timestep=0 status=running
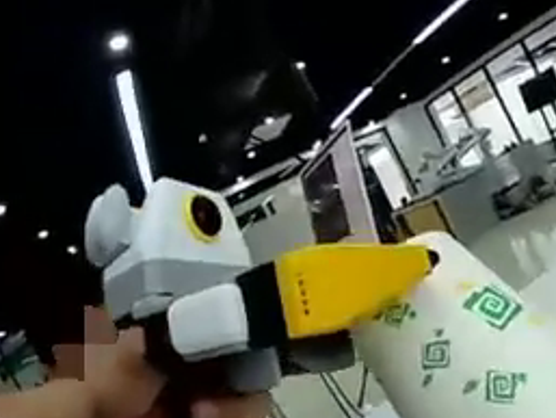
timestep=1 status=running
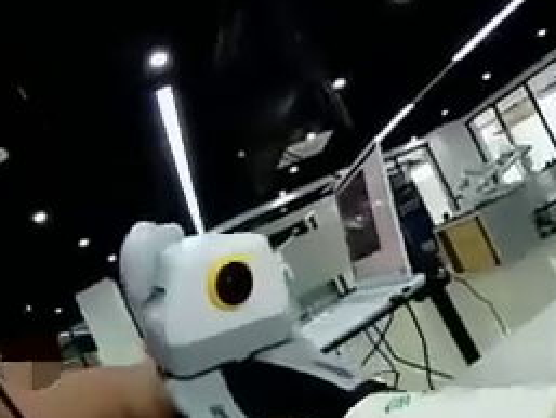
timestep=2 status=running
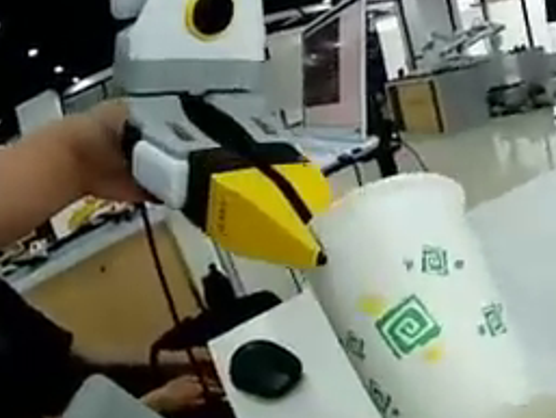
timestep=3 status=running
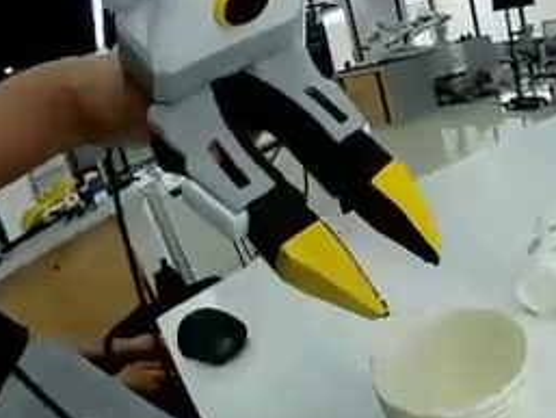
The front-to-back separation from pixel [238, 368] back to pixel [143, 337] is 0.49 m.
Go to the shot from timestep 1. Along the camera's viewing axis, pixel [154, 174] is 4.91 m out.
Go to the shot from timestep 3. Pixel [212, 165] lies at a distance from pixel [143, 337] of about 0.83 m.
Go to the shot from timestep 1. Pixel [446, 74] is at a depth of 4.86 m.
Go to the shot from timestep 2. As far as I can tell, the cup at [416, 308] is 0.13 m from the camera.
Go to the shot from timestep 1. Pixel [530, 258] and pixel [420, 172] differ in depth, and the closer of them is pixel [530, 258].
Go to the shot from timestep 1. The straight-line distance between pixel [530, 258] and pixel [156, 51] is 3.99 m.
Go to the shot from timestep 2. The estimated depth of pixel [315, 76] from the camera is 0.91 m.
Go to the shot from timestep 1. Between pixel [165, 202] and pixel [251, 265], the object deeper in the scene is pixel [165, 202].
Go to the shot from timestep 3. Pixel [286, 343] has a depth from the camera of 0.44 m.
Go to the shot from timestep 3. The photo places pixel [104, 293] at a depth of 1.88 m.
